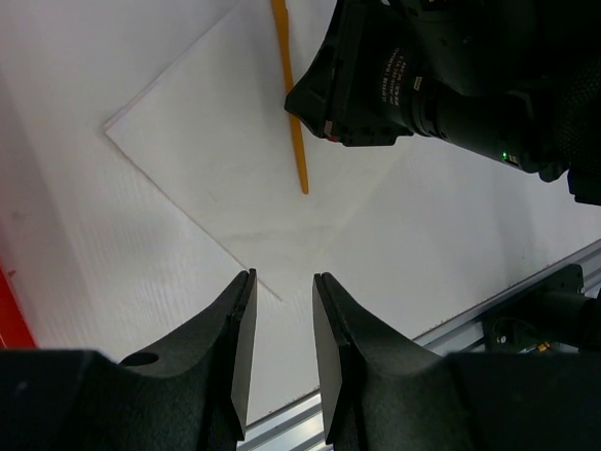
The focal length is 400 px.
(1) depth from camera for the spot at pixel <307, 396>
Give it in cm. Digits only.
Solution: 37.7
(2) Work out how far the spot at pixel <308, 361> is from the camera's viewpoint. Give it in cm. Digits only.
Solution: 37.4
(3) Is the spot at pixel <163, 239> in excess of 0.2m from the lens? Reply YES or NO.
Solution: YES.
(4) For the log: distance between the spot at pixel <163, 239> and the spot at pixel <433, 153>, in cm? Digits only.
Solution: 28.9
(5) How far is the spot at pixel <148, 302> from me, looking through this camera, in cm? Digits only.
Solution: 30.2
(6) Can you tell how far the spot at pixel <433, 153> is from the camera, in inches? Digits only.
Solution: 17.0
